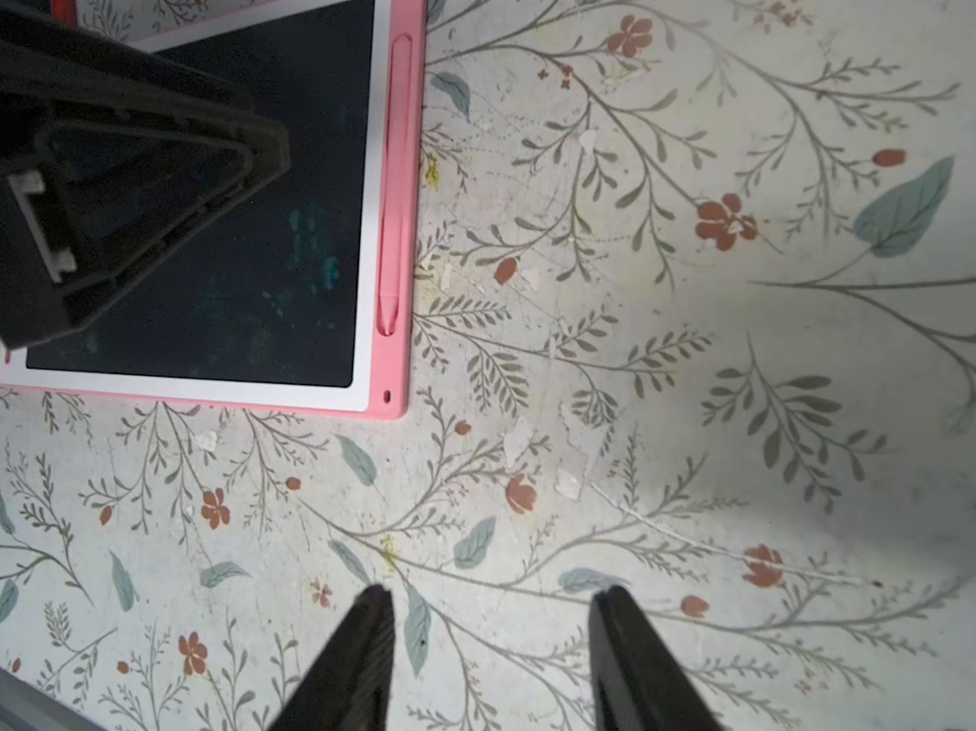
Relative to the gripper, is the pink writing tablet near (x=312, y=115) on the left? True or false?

true

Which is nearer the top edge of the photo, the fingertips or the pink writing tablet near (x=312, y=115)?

the pink writing tablet near (x=312, y=115)

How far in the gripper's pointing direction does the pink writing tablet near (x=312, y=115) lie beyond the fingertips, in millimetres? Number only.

191

